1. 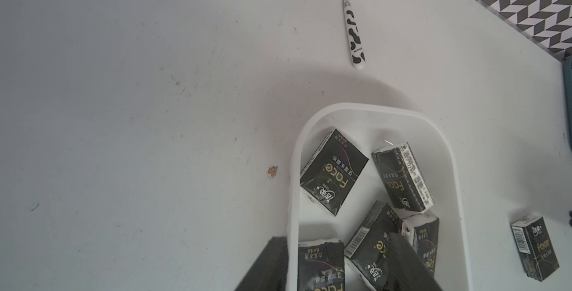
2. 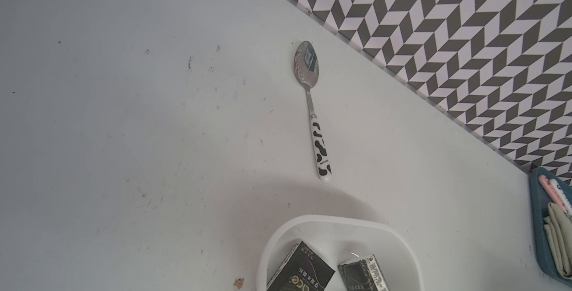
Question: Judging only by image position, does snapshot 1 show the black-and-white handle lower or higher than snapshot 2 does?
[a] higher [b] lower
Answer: a

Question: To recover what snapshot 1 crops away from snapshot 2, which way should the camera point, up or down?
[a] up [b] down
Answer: a

